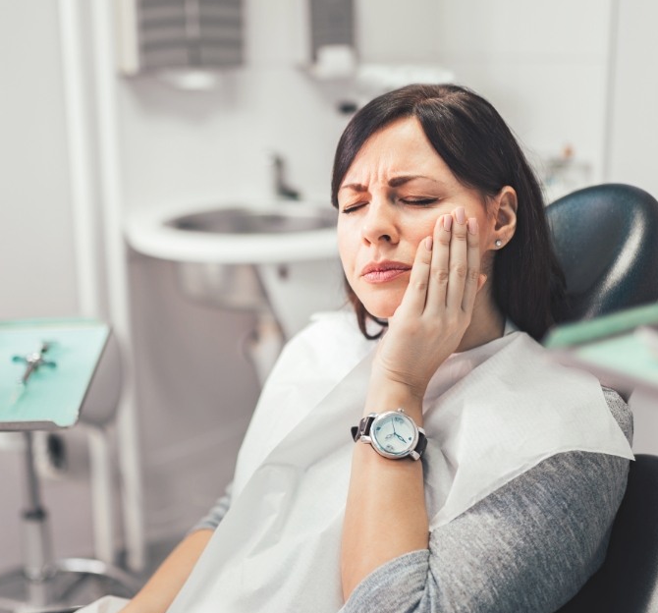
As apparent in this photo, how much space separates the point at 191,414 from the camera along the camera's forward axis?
106 inches

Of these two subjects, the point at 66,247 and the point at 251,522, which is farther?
the point at 66,247

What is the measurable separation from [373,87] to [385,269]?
1.49 meters

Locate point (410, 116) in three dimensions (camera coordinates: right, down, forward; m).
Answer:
(0.11, -0.25, 1.16)

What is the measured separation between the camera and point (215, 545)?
1164 mm

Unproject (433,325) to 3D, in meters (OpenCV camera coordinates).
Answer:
(0.13, 0.02, 1.08)

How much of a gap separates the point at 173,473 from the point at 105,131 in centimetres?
105

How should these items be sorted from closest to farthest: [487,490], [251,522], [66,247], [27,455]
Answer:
1. [487,490]
2. [251,522]
3. [27,455]
4. [66,247]

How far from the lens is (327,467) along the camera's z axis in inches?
47.7

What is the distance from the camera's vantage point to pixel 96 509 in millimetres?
2436

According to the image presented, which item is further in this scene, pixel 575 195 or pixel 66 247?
pixel 66 247

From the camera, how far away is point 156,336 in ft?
8.39

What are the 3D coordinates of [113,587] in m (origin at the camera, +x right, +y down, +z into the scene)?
(-0.54, 0.70, 2.20)

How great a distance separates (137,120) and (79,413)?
4.36 feet

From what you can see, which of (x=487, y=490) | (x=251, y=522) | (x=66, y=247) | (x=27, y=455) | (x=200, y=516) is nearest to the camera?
(x=487, y=490)

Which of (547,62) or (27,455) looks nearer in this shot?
(27,455)

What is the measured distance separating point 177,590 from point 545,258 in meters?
0.70

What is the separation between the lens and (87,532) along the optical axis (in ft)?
8.35

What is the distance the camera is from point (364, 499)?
1017 millimetres

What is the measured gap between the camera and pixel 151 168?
94.4 inches

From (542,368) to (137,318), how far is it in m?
1.59

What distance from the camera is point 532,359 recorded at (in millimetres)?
1161

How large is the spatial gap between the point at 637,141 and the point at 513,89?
546mm
